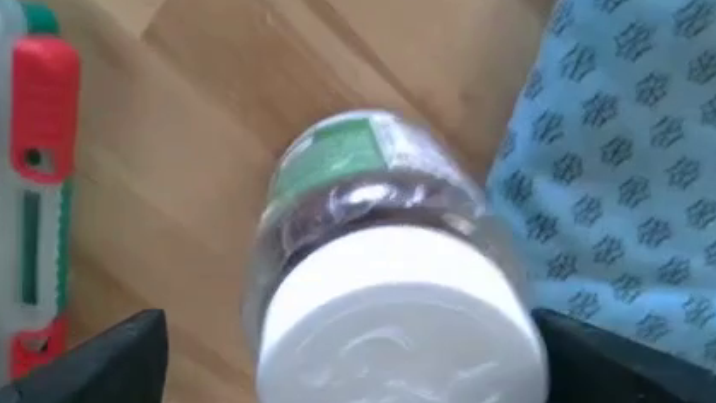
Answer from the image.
Q1. Say the depth of the surface at x=226, y=195.
[A] 47.8 cm
[B] 12.7 cm
[C] 30.7 cm
[D] 19.8 cm
A1. D

Q2. how far between the surface at x=419, y=366 and the surface at x=421, y=50
[A] 12.3 cm
[B] 8.1 cm
A2. A

Q3. How do the surface at x=419, y=366 and the surface at x=421, y=50 compare, which is closer to the camera?
[A] the surface at x=421, y=50
[B] the surface at x=419, y=366
A3. B

Q4. please estimate depth for the surface at x=516, y=226
[A] 9.8 cm
[B] 18.4 cm
A4. B

Q5. the depth at the surface at x=281, y=91?
[A] 18.8 cm
[B] 32.1 cm
[C] 54.8 cm
[D] 11.0 cm
A5. A

